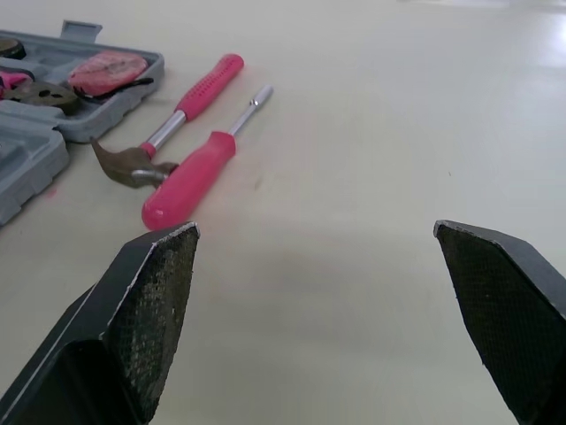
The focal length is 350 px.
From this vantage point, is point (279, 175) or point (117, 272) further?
point (279, 175)

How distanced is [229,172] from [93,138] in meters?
0.096

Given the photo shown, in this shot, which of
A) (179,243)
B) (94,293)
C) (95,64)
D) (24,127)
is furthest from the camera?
(95,64)

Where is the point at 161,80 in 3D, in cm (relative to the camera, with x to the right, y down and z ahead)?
(-11.4, -12.4, 31.9)

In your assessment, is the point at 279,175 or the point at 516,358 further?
the point at 279,175

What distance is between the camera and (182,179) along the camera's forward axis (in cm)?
19.7

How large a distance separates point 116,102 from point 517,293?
27.7 cm

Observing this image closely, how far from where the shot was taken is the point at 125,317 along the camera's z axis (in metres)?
0.059

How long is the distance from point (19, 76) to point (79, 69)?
1.76 inches

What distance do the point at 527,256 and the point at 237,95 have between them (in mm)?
280

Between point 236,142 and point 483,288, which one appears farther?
point 236,142

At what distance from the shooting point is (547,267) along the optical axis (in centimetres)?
6.7

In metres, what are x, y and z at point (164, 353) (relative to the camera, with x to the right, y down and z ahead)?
(-0.025, 0.030, 0.073)

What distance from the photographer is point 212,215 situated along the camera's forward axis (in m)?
0.206

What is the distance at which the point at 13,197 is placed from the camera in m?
0.189

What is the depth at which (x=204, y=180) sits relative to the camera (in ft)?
0.676

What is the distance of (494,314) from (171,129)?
0.239 m

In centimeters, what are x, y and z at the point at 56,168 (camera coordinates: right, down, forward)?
(-14.4, -2.8, 21.6)

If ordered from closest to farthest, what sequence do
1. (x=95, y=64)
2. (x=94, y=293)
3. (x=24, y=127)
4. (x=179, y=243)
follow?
1. (x=94, y=293)
2. (x=179, y=243)
3. (x=24, y=127)
4. (x=95, y=64)

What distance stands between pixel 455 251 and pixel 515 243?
0.72 inches

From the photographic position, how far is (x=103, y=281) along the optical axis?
6.3cm

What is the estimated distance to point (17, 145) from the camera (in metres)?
0.223

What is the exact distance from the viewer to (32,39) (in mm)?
334
